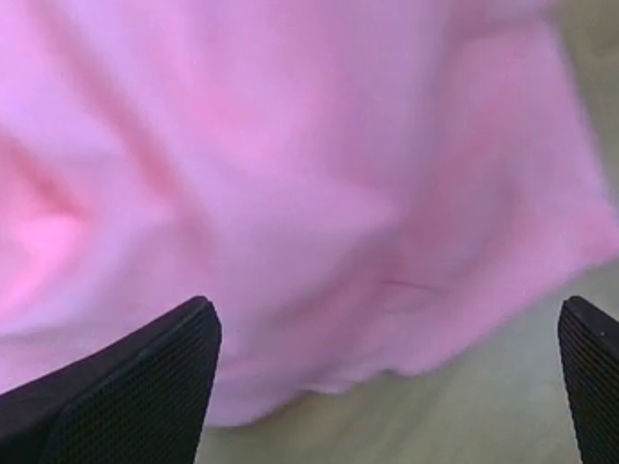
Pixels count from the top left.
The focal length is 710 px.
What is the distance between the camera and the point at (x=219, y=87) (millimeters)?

around 211 mm

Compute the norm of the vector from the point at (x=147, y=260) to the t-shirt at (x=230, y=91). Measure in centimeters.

around 5.5 cm

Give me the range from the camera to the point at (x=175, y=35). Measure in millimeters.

around 211 mm

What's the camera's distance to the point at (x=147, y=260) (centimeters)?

around 19.7 cm

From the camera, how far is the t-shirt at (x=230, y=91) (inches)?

around 8.3 in

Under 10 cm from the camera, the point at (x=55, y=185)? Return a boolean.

false

